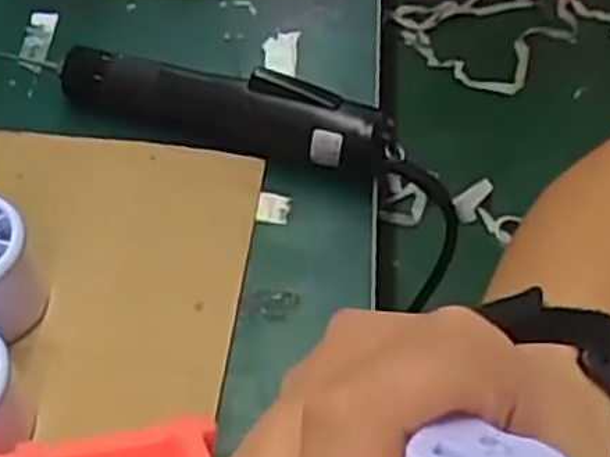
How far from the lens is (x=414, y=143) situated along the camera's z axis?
1.491 meters

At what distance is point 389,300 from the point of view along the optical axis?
133.1cm

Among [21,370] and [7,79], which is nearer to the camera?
[21,370]

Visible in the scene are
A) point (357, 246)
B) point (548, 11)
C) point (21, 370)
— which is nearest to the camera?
point (21, 370)

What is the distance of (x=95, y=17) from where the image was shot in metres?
0.570

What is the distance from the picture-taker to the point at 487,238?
1.364 m

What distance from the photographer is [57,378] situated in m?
0.413

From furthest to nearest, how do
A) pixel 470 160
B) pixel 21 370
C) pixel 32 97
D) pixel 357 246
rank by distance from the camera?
pixel 470 160 > pixel 32 97 > pixel 357 246 > pixel 21 370

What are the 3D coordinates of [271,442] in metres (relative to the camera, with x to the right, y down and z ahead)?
(-0.007, 0.043, 0.174)

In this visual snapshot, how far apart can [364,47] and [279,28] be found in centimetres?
6.0

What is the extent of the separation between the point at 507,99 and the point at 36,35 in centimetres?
114.9

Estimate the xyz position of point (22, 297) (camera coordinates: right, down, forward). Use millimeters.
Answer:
(-144, 36, 429)

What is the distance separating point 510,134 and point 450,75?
0.145m

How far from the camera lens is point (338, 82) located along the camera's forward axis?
56.0 centimetres

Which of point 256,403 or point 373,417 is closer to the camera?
point 373,417

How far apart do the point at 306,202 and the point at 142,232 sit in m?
0.092

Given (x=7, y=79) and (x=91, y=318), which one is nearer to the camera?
(x=91, y=318)

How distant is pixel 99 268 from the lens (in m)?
0.447

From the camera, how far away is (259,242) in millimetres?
467

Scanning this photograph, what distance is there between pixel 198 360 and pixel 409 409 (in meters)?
0.272

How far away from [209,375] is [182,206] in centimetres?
9.5

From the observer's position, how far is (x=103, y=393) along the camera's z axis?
1.342 feet

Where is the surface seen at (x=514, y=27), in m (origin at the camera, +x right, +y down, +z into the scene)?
(0.386, -0.374, 1.667)
